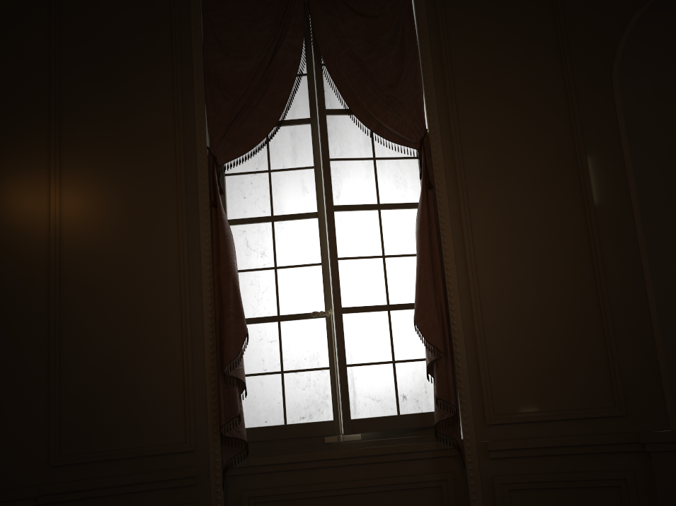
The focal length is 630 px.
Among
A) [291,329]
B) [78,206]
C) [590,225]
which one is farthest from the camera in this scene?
[291,329]

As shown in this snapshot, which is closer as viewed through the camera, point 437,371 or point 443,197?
point 437,371

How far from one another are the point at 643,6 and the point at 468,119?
1061 millimetres

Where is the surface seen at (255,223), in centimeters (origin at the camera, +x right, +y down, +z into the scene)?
(-50, -18, 390)

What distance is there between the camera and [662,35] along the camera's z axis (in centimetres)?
345

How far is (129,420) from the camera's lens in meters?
3.30

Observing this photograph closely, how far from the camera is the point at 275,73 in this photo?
3.85 m

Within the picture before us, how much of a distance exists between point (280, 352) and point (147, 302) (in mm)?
810

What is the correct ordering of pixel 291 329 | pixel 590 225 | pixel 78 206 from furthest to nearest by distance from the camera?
1. pixel 291 329
2. pixel 78 206
3. pixel 590 225

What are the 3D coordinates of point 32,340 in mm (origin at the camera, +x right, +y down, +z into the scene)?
(-1548, 449, 3236)

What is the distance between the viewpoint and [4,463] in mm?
3050

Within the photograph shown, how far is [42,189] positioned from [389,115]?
77.2 inches

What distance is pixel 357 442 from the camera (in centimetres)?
356

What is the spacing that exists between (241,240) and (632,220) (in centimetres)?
222

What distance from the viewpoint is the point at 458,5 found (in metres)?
3.80

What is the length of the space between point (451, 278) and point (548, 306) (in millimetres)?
537

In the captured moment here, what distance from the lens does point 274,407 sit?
12.0ft

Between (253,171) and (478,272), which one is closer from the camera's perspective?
(478,272)

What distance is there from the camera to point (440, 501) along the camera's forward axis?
349 cm

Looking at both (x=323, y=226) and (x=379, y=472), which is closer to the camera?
(x=379, y=472)

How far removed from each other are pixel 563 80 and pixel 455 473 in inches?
90.2

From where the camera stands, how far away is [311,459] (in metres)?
3.53

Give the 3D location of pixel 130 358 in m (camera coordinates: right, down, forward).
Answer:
(-1.10, 0.57, 3.37)
